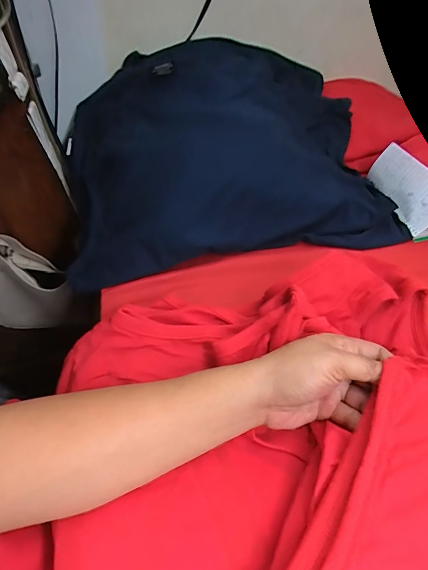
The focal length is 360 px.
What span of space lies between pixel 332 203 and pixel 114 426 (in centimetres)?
41.7

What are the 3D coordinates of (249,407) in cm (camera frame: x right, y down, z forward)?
(3.0, 10.4, 30.5)

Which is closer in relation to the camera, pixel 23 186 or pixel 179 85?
pixel 179 85

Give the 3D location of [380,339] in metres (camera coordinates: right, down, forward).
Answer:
(0.174, 0.057, 0.374)

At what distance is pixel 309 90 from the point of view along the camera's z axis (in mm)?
664

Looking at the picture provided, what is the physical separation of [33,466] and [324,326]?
0.28 meters

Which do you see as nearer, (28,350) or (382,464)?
(382,464)

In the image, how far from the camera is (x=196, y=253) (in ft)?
1.59

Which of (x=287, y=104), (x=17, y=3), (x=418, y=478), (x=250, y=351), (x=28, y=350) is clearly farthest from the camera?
(x=28, y=350)

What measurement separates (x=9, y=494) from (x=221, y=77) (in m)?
0.58

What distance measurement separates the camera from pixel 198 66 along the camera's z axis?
1.883ft

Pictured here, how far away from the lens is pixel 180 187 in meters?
0.47

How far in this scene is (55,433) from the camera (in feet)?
0.89

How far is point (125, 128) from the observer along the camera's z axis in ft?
1.82

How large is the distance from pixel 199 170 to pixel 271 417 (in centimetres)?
31.4

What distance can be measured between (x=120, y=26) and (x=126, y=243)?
0.43 m

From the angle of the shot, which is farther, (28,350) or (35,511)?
(28,350)

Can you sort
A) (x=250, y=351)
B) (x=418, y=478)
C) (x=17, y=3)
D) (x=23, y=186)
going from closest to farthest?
1. (x=418, y=478)
2. (x=250, y=351)
3. (x=17, y=3)
4. (x=23, y=186)

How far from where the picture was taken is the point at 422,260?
506 mm

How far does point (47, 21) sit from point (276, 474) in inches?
27.82

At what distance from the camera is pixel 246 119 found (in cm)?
52.3

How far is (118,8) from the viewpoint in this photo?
61.4cm

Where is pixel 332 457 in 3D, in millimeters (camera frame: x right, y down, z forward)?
(95, 138, 288)
